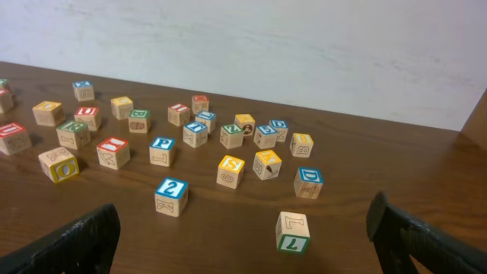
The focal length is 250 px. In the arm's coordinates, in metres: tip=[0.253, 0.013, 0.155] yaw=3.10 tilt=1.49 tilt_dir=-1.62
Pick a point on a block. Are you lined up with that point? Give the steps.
Block: pixel (173, 189)
Where the gripper would land if it went straight down: below the image
Offset right in the image ≈ -0.066 m
Offset up in the image ≈ 0.150 m
Image right, in the arm's axes = (cos(yaw), sin(yaw)) = (cos(3.10), sin(3.10)) = (-0.999, 0.042)
Image up, in the arm's axes = (-sin(yaw), cos(yaw)) = (-0.042, -0.999)
Move = offset right × image right + offset up × image up = -0.066 × (-0.999, 0.042) + 0.150 × (-0.042, -0.999) = (0.060, -0.153) m
Goal = tip + move = (0.253, 0.013) + (0.060, -0.153) = (0.313, -0.140) m
Distance to move = √(0.060² + (-0.153)²) = 0.164 m
Lined up (within 0.02 m)? 0.164 ≥ 0.02, so no
